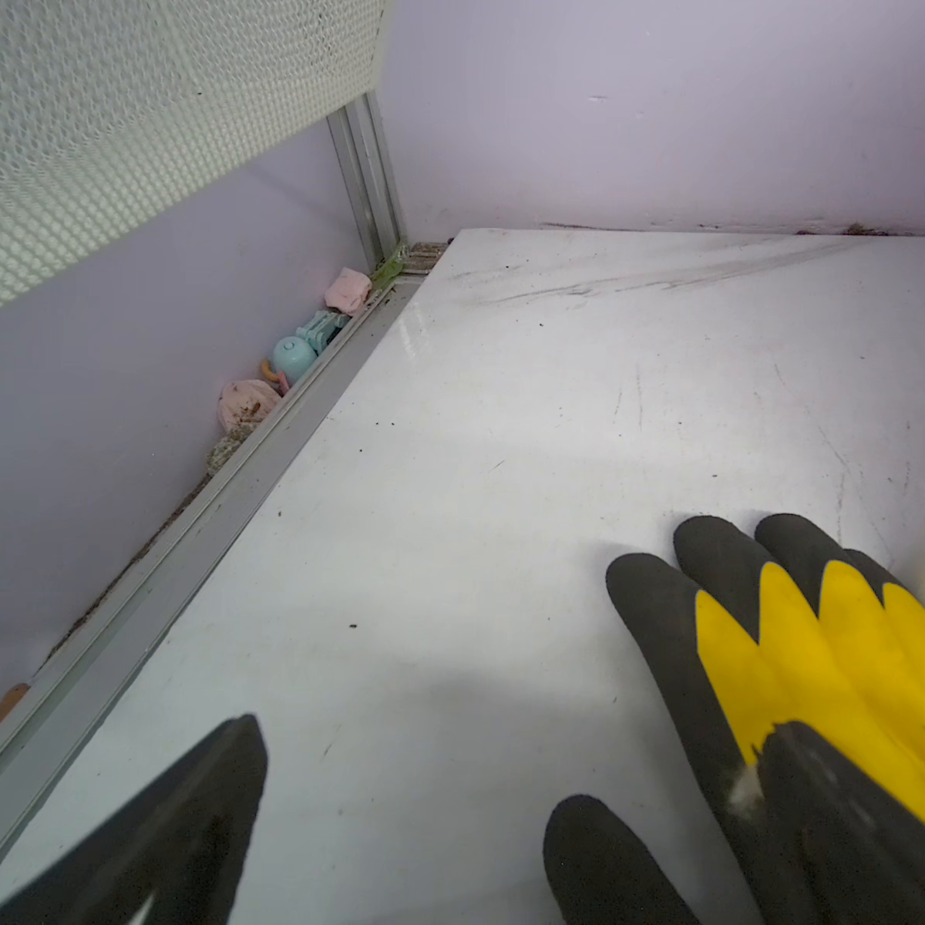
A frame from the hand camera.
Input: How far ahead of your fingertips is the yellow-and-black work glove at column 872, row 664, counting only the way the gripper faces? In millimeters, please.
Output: 47 millimeters
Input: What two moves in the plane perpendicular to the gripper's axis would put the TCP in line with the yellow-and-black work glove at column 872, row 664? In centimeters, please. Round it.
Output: 10 centimeters right, 3 centimeters down
